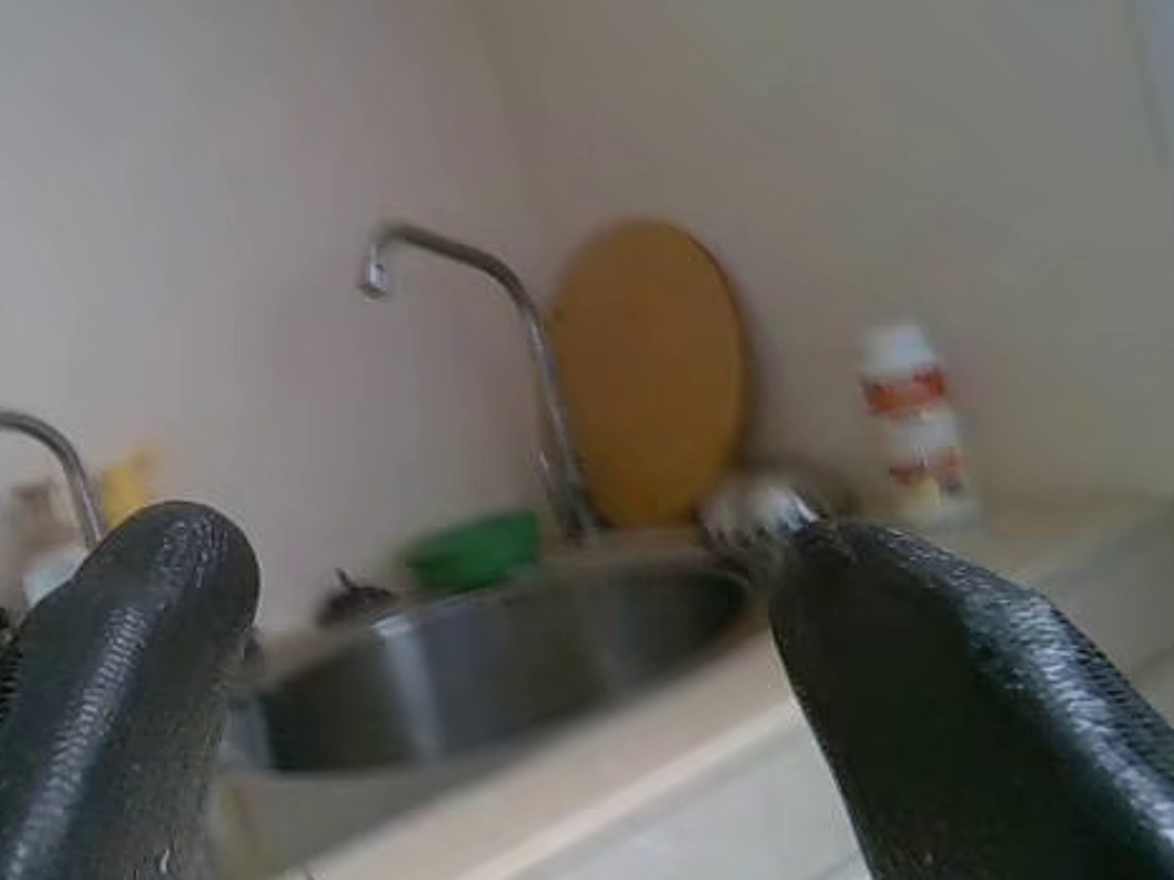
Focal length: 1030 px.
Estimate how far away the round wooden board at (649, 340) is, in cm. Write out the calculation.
Real size: about 26.4 cm
Endpoints: (624, 226), (689, 519)
Size in the image = sqrt((689 - 624)^2 + (519 - 226)^2) = 300 px
Distance from the camera = focal length * real size / size in the image = 1030 * 26.4 / 300 = 90.6 cm
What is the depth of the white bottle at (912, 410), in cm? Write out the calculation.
Real size: about 13.1 cm
Endpoints: (890, 327), (942, 522)
Size in the image = sqrt((942 - 890)^2 + (522 - 327)^2) = 202 px
Distance from the camera = focal length * real size / size in the image = 1030 * 13.1 / 202 = 66.8 cm
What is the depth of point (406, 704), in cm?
81.7
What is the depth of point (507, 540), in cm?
87.5
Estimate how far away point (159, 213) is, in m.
0.914
